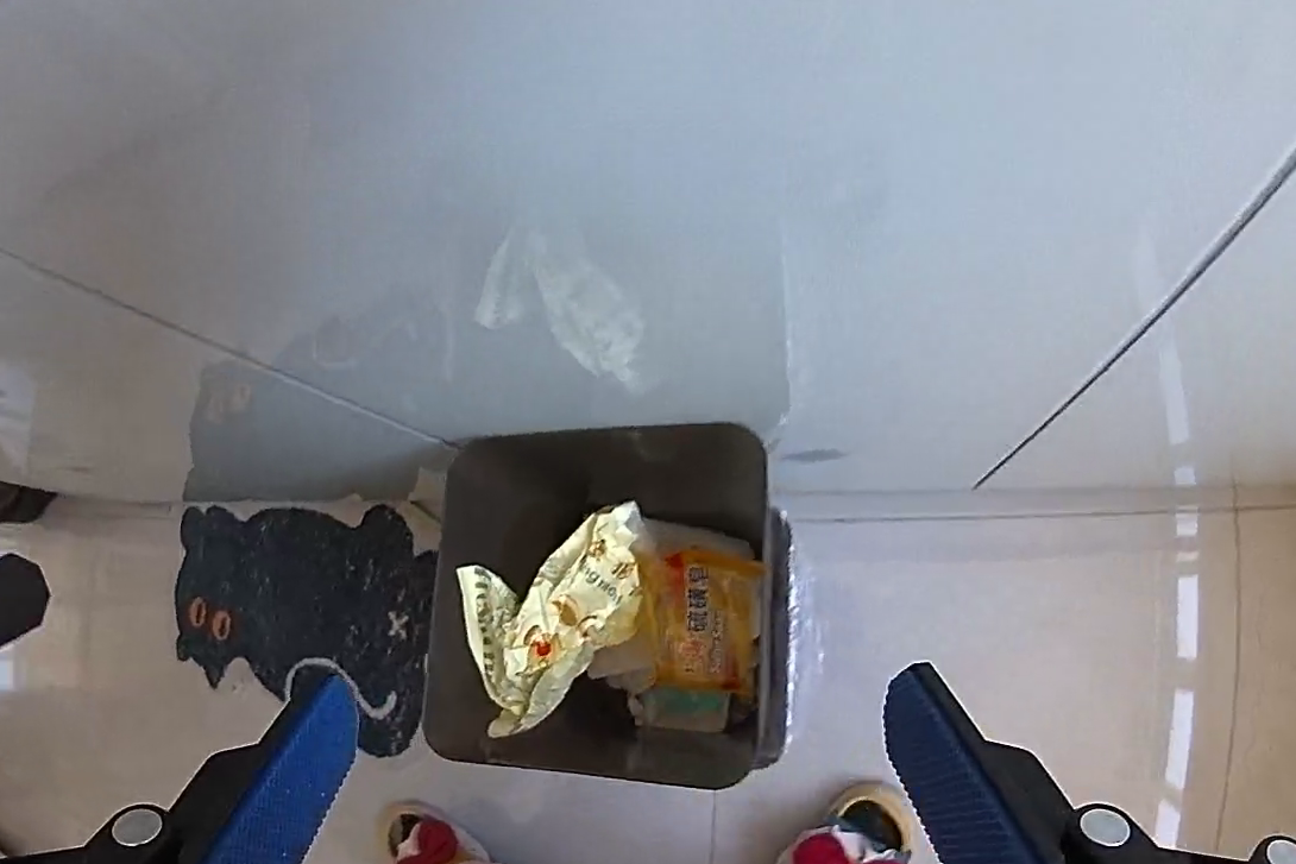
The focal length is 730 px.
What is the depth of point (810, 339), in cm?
26.7
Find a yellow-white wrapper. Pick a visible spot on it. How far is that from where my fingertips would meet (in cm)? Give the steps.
Where the fingertips would meet: at (620, 685), depth ≈ 12.9 cm
Yellow-white wrapper: at (579, 606), depth ≈ 45.0 cm
Ahead = object depth − fingertip depth = 45.0 − 12.9 = 32.1 cm
Right of the fingertips ≈ -2.3 cm
Down from the fingertips ≈ 4.0 cm
Total distance = √(ahead² + right² + down²) = √(32.1² + (-2.3)² + 4.0²) = 32.4 cm
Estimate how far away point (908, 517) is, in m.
0.697
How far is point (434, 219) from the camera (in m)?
0.182
